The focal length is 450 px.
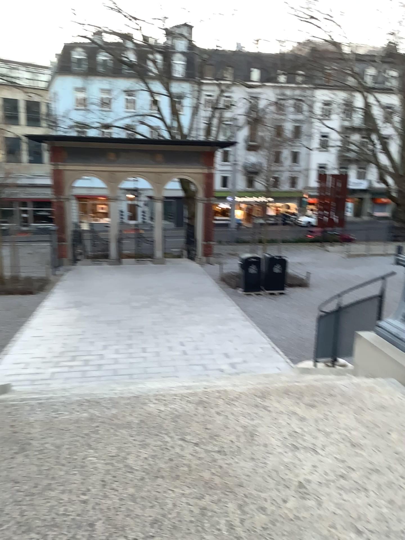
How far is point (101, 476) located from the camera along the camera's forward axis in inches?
93.8

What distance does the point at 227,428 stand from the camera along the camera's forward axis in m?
2.89

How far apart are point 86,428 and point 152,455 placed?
525mm

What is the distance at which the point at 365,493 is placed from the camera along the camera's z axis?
230cm

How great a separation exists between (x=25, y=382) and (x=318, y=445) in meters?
2.27

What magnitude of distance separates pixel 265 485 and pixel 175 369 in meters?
1.67

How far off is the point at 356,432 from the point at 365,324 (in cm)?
185

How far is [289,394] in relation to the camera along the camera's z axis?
11.0 feet

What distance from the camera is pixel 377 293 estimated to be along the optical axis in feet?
15.3

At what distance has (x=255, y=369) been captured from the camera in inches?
161

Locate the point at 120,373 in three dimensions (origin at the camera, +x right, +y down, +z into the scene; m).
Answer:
(-0.68, 0.91, 3.73)

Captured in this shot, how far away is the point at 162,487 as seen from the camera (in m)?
2.32

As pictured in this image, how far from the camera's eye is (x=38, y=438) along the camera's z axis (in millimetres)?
2734

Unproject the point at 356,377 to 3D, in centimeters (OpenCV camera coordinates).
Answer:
(129, 94, 372)

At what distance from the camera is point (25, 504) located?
86.0 inches

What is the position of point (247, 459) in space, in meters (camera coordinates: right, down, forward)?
(0.26, 1.12, 2.56)
